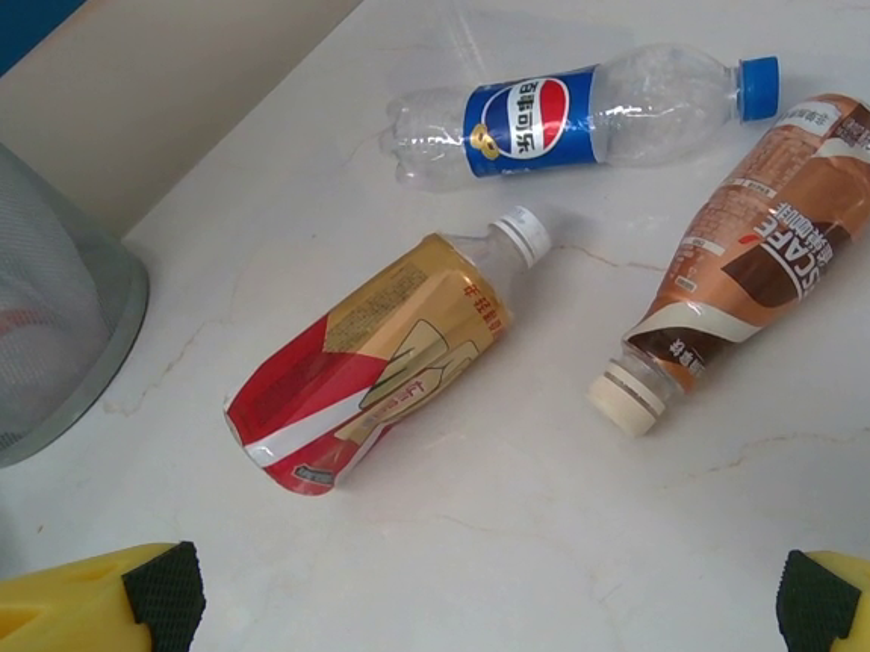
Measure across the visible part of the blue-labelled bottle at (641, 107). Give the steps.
Actual span ~ 22.4 cm
Endpoints: (393, 156), (778, 80)
Span in the image = sqrt((778 - 393)**2 + (156 - 80)**2) = 392 px
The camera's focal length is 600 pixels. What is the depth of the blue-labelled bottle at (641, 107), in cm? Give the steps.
Distance = focal length * actual span / span in the image = 600 * 22.4 / 392 = 34.3 cm
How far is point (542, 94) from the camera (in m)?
0.333
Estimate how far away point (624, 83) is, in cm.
32.2
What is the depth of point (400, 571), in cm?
28.5
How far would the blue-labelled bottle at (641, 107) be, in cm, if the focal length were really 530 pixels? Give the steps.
Distance = focal length * actual span / span in the image = 530 * 22.4 / 392 = 30.3 cm
